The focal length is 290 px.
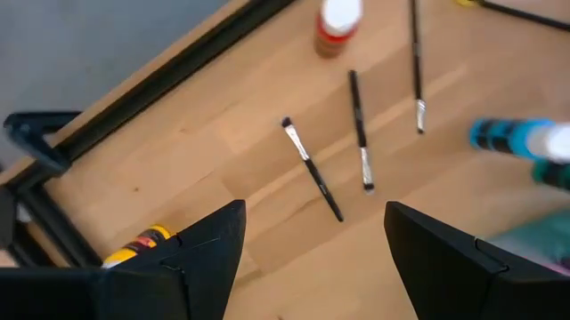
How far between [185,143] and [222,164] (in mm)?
47

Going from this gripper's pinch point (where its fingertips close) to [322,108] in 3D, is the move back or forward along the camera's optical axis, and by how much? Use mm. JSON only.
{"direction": "forward", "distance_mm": 202}

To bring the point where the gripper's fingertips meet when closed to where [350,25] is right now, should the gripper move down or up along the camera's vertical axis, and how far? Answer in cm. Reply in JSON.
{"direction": "up", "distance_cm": 11.9}

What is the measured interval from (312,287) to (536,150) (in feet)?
0.862

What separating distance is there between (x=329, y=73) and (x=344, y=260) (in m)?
0.214

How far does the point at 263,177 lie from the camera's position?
0.328 meters

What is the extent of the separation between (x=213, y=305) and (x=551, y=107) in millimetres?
383

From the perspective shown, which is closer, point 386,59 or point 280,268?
point 386,59

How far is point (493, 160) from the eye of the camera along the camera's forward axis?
12.25 inches

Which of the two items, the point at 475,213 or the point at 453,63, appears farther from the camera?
the point at 475,213

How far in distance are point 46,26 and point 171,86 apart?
103.6 centimetres

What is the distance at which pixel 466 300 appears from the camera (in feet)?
0.210

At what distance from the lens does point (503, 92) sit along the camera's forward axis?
298 millimetres

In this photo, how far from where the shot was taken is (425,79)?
0.300 meters

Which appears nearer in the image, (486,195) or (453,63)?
(453,63)

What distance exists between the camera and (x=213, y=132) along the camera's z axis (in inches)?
12.66

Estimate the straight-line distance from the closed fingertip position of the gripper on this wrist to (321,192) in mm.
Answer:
217

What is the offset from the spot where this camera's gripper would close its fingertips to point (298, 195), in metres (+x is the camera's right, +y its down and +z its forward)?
(0.003, 0.018, 0.220)

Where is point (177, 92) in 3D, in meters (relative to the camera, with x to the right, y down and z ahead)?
(-0.121, -0.077, 0.316)

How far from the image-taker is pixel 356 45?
0.298 m

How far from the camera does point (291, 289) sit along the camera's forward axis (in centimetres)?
35.1

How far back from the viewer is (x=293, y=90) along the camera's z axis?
0.309 metres

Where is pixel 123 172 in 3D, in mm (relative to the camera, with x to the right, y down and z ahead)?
(-192, 12, 335)

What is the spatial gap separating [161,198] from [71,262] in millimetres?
133

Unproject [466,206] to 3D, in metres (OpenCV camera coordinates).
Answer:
(0.201, 0.049, 0.322)
